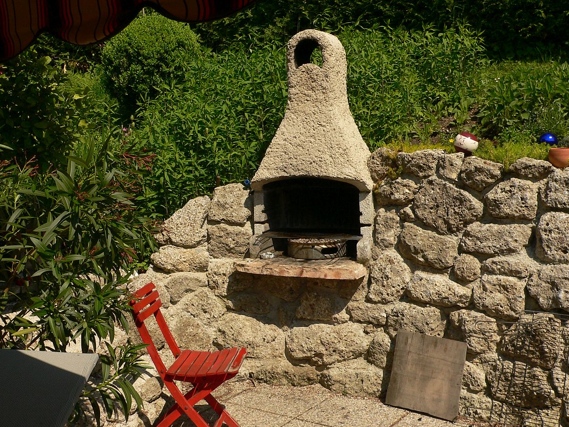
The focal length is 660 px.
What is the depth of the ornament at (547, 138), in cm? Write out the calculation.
Edges: (539, 138), (558, 142)
Physical size ~ 10.8 cm
Size in the image = sqrt((558 - 539)**2 + (142 - 138)**2) = 19 px
Depth = focal length * physical size / size in the image = 660 * 10.8 / 19 = 375.2 cm
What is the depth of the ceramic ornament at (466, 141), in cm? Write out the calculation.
Edges: (453, 143), (478, 143)
Physical size ~ 14.6 cm
Size in the image = 478 - 453 = 25 px
Depth = focal length * physical size / size in the image = 660 * 14.6 / 25 = 385.4 cm
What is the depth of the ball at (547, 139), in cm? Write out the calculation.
Edges: (539, 137), (557, 142)
Physical size ~ 10.7 cm
Size in the image = sqrt((557 - 539)**2 + (142 - 137)**2) = 19 px
Depth = focal length * physical size / size in the image = 660 * 10.7 / 19 = 371.7 cm
